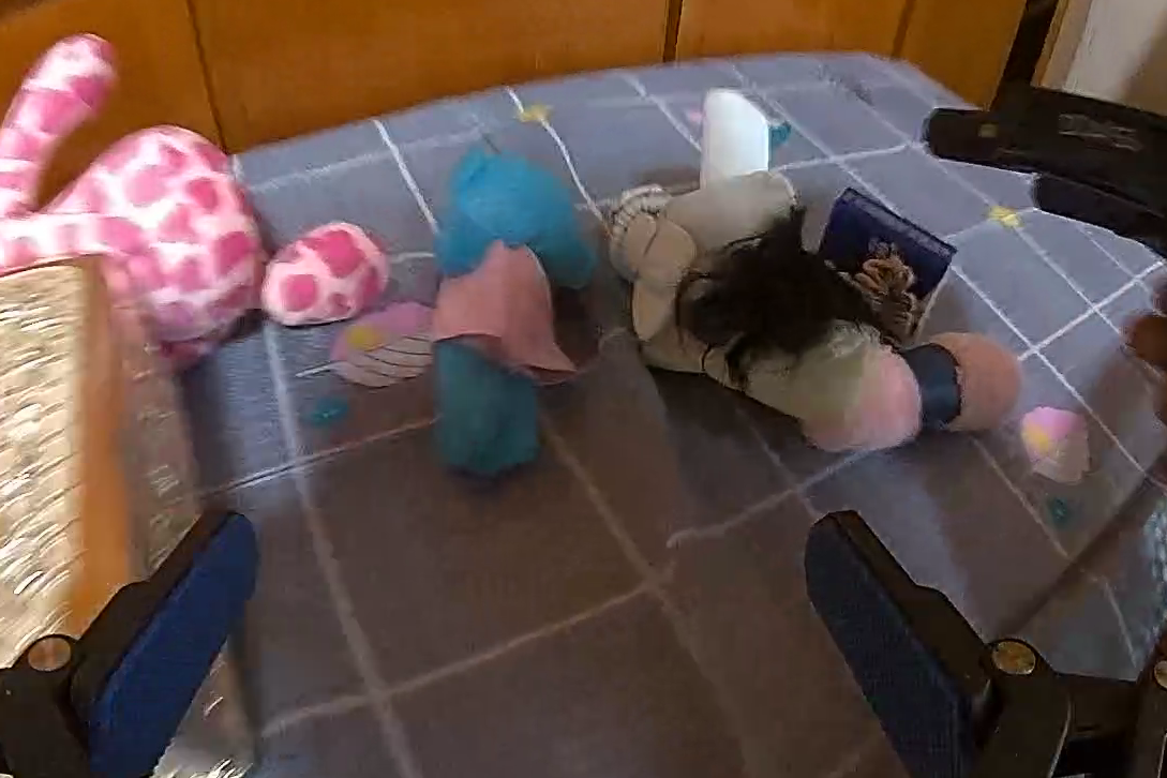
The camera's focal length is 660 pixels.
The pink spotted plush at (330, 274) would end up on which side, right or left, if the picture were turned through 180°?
Right.
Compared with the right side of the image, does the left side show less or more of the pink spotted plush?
More.
